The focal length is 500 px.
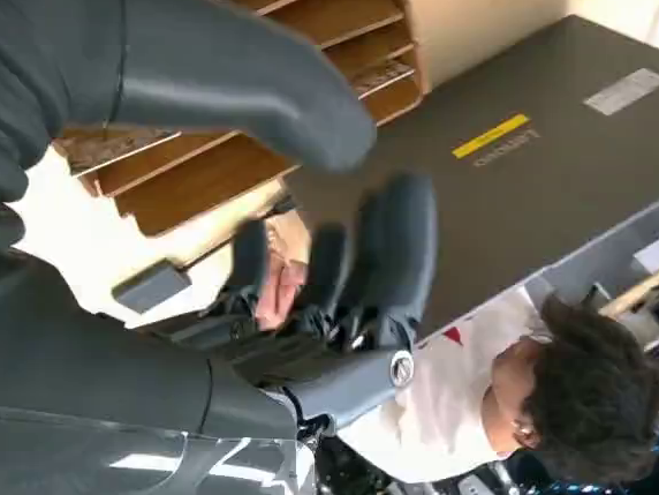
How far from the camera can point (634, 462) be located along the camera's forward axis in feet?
2.03

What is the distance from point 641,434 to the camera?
24.33 inches

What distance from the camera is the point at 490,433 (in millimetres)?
811

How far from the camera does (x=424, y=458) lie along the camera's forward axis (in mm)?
829

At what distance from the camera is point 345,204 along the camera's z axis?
0.44 m

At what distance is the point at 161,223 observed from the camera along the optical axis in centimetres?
29.6
